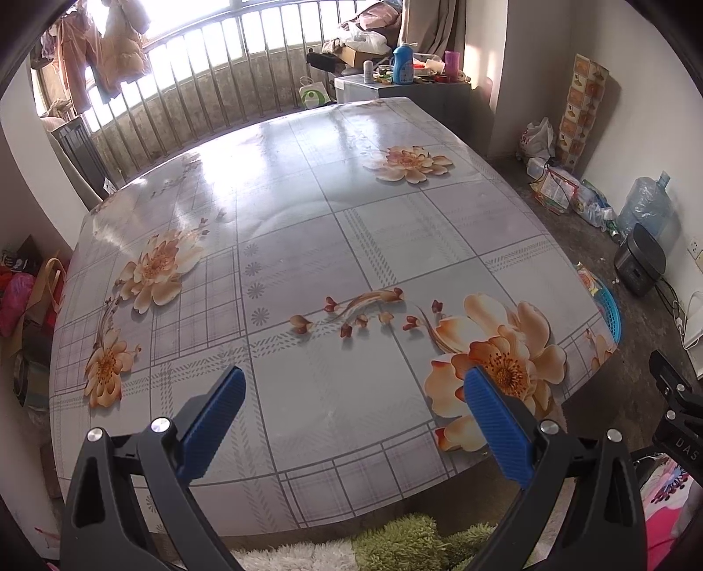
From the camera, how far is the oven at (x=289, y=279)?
No oven in view
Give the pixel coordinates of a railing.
(x=197, y=101)
